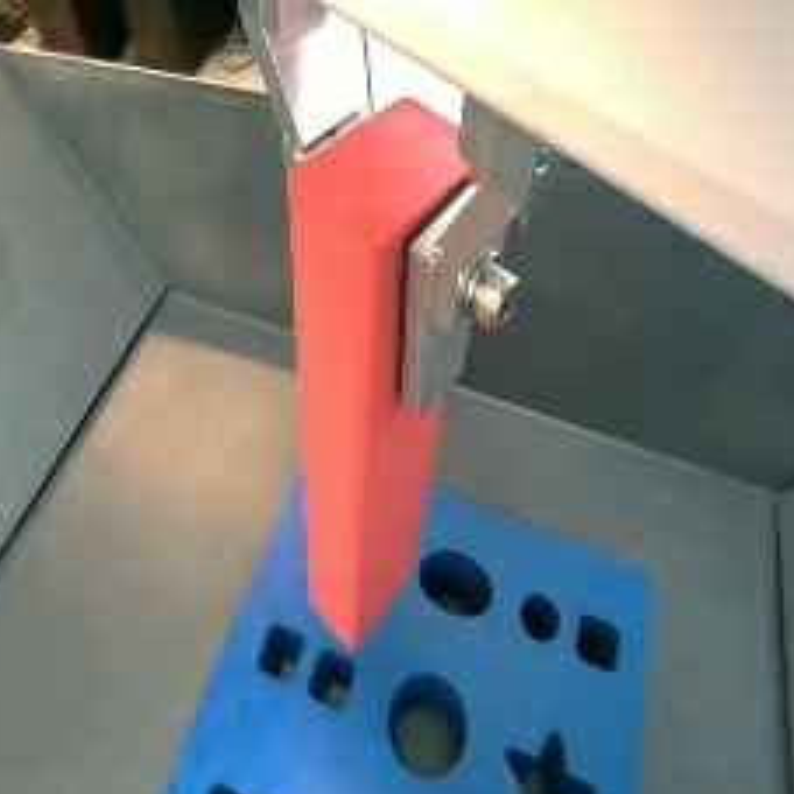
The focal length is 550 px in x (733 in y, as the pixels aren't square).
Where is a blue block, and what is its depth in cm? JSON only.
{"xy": [484, 736], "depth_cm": 29.1}
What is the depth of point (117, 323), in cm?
49.4
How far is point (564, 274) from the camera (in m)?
0.387
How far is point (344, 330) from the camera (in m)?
0.121
